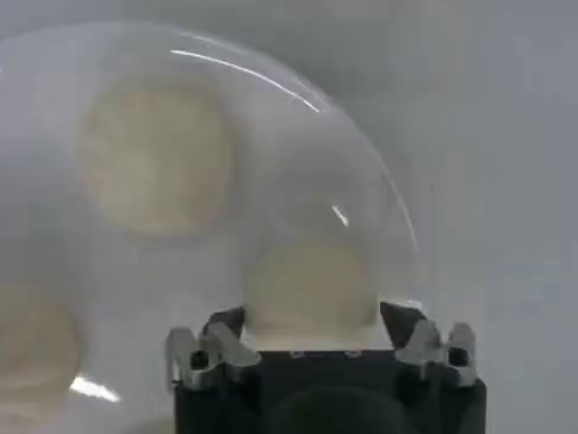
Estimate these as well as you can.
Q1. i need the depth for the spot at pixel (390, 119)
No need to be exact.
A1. 10 inches

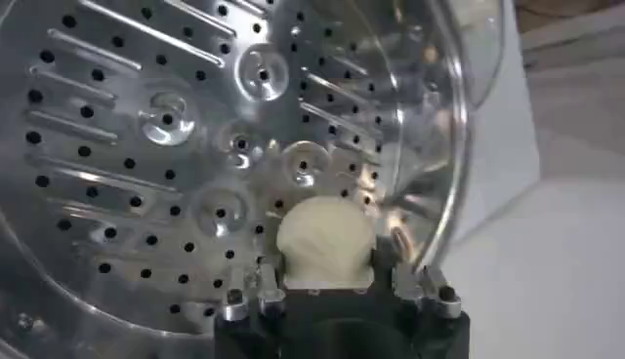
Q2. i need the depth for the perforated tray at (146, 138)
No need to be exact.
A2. 8 inches

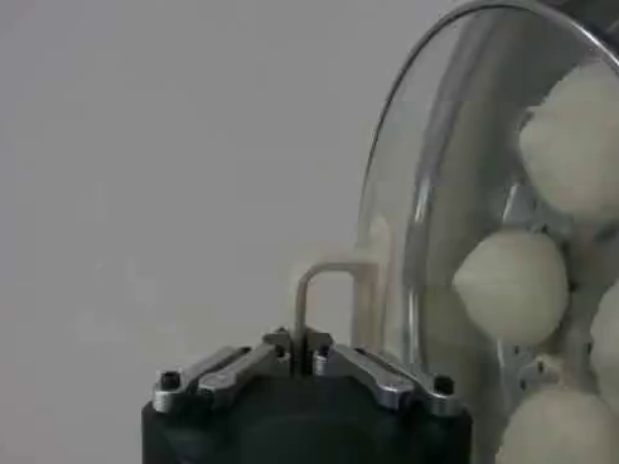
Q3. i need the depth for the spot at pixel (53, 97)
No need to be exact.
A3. 19 inches

